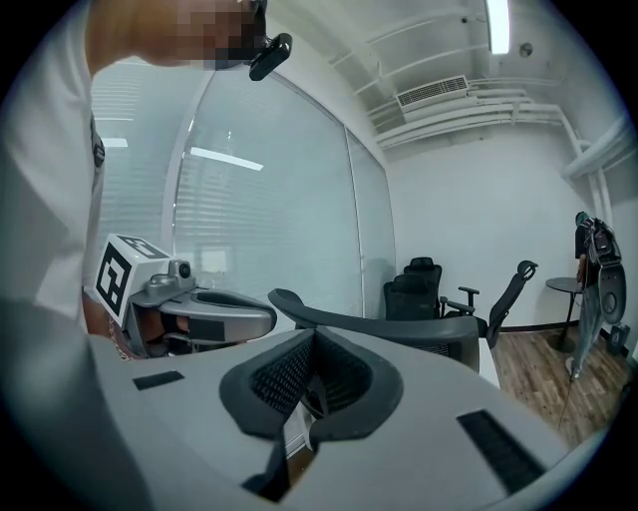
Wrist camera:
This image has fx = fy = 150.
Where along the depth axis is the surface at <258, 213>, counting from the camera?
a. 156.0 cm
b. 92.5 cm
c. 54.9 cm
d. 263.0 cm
c.
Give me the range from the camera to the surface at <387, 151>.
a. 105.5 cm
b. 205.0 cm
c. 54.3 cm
b.
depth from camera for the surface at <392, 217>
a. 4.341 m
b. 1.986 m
b.
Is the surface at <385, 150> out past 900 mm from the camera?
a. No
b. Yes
b.
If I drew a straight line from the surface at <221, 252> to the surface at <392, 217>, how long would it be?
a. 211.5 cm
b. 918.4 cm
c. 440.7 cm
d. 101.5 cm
a.
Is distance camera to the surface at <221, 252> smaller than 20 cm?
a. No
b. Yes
a.
